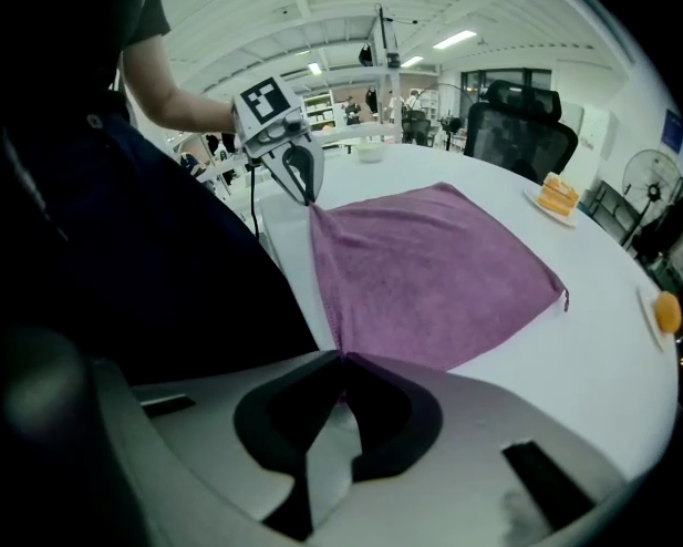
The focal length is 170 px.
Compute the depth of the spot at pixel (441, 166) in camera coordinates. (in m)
About 0.366 m
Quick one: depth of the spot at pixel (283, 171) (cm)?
About 22.1 cm
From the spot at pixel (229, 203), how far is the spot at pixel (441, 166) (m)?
About 2.134 m
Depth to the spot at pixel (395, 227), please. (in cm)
About 22.8 cm
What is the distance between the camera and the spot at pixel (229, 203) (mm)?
About 1661 mm
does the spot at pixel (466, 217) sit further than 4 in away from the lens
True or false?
True
